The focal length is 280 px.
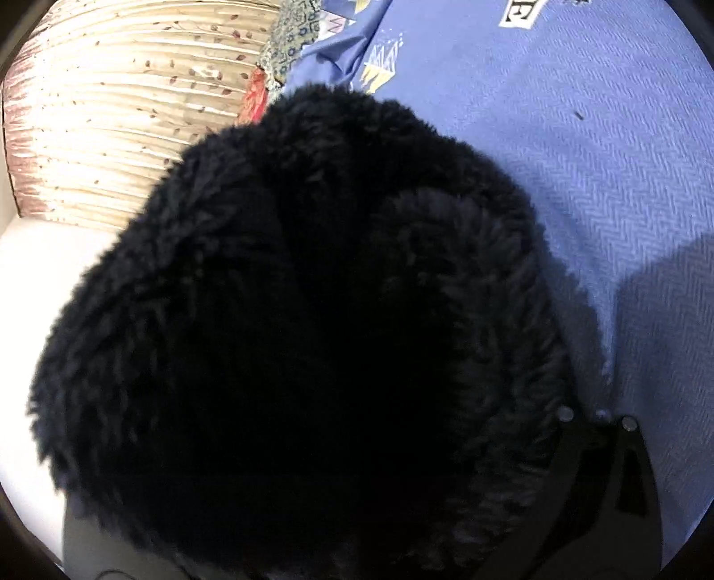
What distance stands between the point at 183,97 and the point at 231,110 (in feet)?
0.921

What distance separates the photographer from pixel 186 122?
100.6cm

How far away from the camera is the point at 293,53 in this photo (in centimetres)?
37.9

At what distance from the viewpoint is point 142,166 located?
1.099 metres

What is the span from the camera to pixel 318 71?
0.378m

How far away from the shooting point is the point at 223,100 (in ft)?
3.217

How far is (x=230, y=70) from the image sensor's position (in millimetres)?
863

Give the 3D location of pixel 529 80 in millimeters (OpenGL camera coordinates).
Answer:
(67, 81, -71)

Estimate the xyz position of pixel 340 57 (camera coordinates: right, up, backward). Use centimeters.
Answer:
(-3.5, 37.8, -34.0)

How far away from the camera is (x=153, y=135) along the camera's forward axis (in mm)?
986

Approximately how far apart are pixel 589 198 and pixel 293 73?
0.557 m

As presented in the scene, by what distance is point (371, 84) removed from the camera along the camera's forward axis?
0.228 metres

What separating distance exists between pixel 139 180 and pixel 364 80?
1.676m

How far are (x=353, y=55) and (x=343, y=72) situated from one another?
0.034 metres

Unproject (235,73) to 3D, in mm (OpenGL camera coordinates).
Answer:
(-583, 980, -887)

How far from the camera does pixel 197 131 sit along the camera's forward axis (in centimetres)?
107.0
